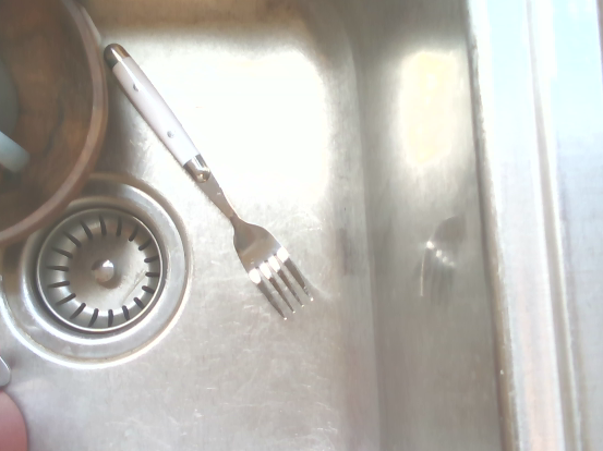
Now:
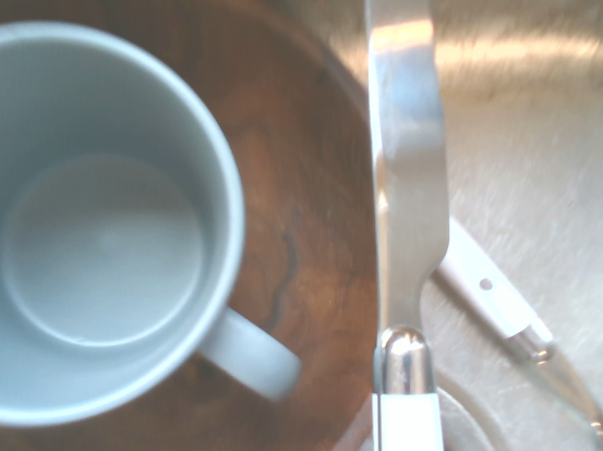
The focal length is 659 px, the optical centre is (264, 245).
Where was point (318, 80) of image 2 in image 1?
[60, 4]
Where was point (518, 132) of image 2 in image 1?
[211, 46]
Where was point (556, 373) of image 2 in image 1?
[218, 191]
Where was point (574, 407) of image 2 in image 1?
[226, 211]
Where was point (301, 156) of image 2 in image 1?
[65, 51]
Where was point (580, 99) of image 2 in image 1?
[251, 28]
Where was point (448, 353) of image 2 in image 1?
[156, 177]
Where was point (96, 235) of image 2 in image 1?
out of view
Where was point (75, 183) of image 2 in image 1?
out of view
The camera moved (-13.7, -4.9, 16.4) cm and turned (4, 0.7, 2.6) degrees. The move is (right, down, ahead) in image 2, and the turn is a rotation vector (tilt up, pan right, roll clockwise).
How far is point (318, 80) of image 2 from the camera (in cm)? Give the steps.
Same point in image 1: (60, 4)
Lens distortion: small
Without the rotation = (60, 4) rotated by (-4, -0.7, -2.6) degrees = (46, 64)
Disparity in x = 46 - 318 = -272 px
Pixels from centre = 46 - 264 = -218 px
Depth = (focal length * move right - pixels from centre * move ahead) / disparity = (659 * (-13.7) - (-218) * 16.4) / (-272) = (-9028.3 - (-3575.2)) / (-272) = -5453.1 / (-272) = 20.0 cm
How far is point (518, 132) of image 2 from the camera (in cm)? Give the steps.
Same point in image 1: (211, 46)
Lens distortion: small
Without the rotation = (211, 46) rotated by (-4, -0.7, -2.6) degrees = (196, 98)
Disparity in x = 196 - 518 = -322 px
Pixels from centre = 196 - 264 = -68 px
Depth = (focal length * move right - pixels from centre * move ahead) / disparity = (659 * (-13.7) - (-68) * 16.4) / (-322) = (-9028.3 - (-1115.2)) / (-322) = -7913.1 / (-322) = 24.6 cm
